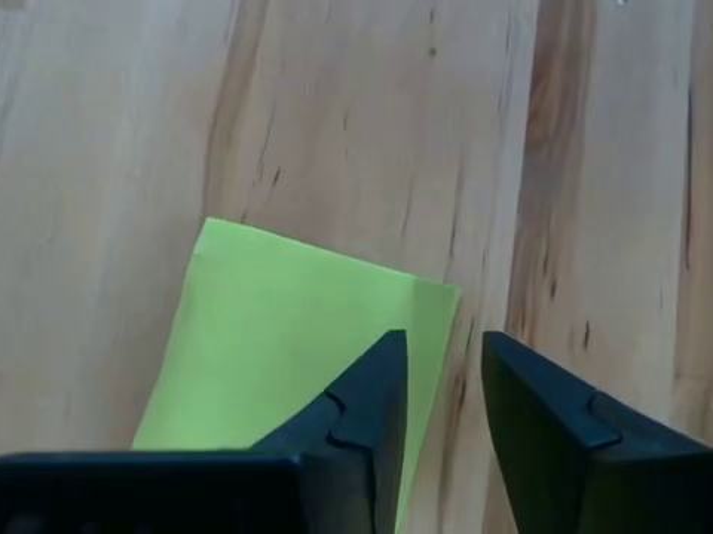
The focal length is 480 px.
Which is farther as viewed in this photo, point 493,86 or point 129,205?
point 129,205

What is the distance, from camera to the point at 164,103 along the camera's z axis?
0.162 meters

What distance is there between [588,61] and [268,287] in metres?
0.110

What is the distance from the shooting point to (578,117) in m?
0.130

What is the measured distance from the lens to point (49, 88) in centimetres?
17.4

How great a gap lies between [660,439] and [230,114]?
14.3 centimetres

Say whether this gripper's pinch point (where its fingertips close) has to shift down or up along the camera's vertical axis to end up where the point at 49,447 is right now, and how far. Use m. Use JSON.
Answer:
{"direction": "down", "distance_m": 0.035}

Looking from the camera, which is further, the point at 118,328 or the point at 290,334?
the point at 118,328

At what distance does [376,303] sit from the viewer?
12.9 centimetres

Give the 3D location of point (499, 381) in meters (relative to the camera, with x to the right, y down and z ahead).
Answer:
(0.027, 0.021, 0.088)

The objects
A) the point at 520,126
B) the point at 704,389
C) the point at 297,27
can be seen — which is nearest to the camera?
the point at 704,389

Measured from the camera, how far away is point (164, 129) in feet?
0.527

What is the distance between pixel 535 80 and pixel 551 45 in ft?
0.039

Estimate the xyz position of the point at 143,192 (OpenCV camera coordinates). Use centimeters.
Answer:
(-6.7, -2.4, 15.9)

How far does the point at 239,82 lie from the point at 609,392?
0.142 metres

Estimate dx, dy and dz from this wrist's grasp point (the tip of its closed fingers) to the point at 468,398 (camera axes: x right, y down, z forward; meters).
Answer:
(0.008, 0.016, 0.018)

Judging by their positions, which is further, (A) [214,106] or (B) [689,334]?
(A) [214,106]

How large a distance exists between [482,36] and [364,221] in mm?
66

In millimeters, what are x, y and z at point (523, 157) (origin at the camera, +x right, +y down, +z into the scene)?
(47, -31, 132)

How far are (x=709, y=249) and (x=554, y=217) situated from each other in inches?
1.58

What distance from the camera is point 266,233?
0.133 meters

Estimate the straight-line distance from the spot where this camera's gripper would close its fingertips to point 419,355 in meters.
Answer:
0.020

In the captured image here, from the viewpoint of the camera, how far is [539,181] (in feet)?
0.426

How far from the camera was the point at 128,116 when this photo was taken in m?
0.165

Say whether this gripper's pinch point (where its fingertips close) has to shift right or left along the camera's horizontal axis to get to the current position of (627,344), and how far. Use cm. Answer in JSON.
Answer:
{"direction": "right", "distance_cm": 4.8}

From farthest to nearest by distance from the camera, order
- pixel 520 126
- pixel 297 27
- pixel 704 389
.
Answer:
pixel 297 27, pixel 520 126, pixel 704 389

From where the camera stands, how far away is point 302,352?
5.16 inches
